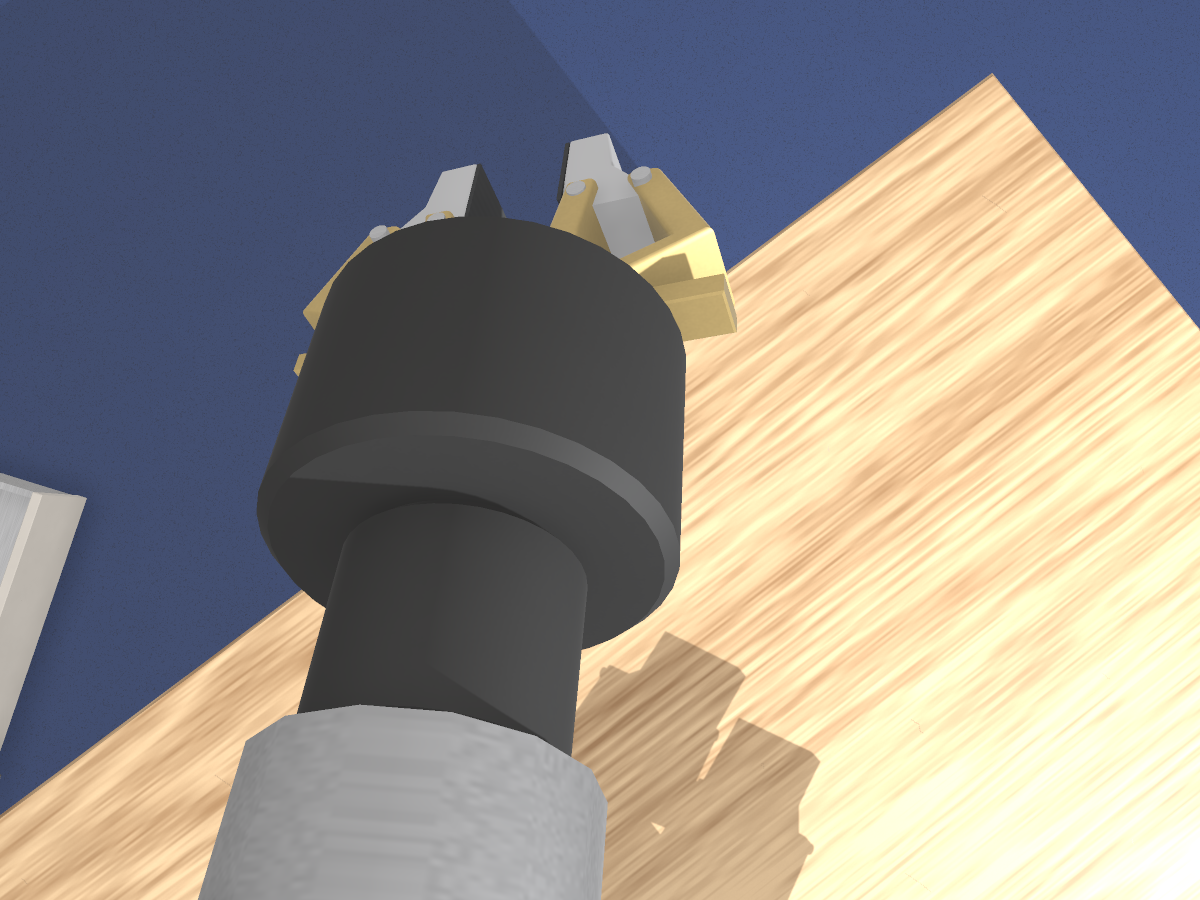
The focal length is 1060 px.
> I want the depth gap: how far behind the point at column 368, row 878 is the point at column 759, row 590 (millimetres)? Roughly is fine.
Relative to the camera, the point at column 759, row 590 is deeper than the point at column 368, row 878 by 489mm.
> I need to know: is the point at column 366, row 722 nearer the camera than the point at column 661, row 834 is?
yes
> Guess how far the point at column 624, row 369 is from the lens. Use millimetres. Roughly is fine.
From the look of it, the point at column 624, row 369 is 186mm from the camera.
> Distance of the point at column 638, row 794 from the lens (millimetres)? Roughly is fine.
Along the camera's viewing axis, the point at column 638, row 794 is 610mm out.
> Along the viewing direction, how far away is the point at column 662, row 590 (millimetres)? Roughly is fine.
Measured from the camera, the point at column 662, row 590 is 196mm away.
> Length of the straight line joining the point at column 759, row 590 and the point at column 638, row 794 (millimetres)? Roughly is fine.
From the point at column 759, row 590 to the point at column 638, row 794 it is 136mm.
